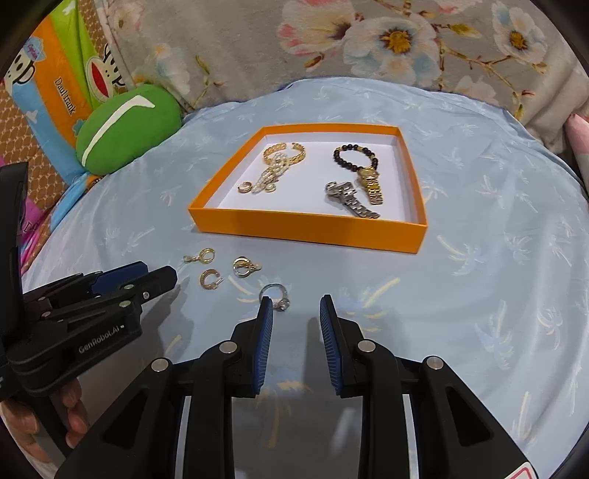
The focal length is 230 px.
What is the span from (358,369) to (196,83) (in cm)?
71.0

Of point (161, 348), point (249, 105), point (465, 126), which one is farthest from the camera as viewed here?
point (249, 105)

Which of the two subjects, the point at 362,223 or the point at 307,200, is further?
the point at 307,200

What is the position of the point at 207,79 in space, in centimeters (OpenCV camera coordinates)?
(-23.9, -45.9, 46.0)

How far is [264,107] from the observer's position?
0.441 metres

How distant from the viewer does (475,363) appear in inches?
3.94

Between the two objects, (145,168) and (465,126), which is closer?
(465,126)

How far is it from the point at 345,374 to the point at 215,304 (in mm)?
123

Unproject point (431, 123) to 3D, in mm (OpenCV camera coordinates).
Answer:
(240, -220, 306)

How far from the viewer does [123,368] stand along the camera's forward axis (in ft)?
0.420

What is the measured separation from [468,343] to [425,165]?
0.225 m

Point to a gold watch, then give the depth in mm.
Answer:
(372, 182), 214 mm

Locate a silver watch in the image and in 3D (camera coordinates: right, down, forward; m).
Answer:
[350,199], at (0.051, -0.045, 0.205)

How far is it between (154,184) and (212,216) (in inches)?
9.15

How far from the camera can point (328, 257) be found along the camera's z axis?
178 millimetres

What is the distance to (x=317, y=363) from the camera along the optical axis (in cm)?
12.5

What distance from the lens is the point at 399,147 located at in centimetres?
25.8

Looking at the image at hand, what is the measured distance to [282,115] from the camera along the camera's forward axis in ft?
1.337

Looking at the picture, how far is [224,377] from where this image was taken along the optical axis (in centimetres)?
6.4
